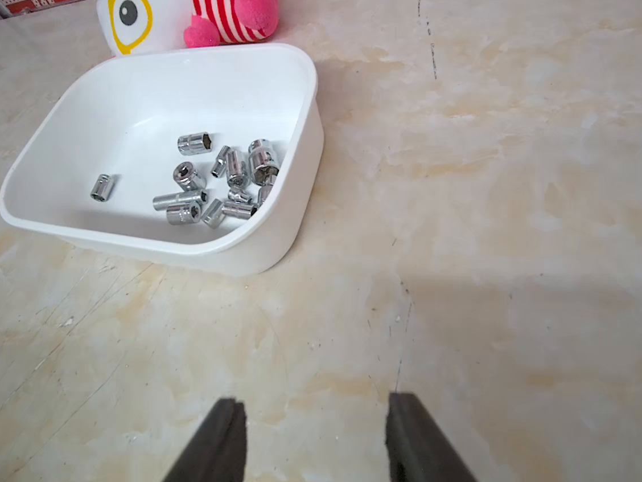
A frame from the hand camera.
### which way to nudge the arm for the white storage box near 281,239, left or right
Left

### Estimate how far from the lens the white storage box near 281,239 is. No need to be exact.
Roughly 25 cm

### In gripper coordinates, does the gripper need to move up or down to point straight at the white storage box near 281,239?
Down

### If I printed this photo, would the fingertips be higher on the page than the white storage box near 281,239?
No

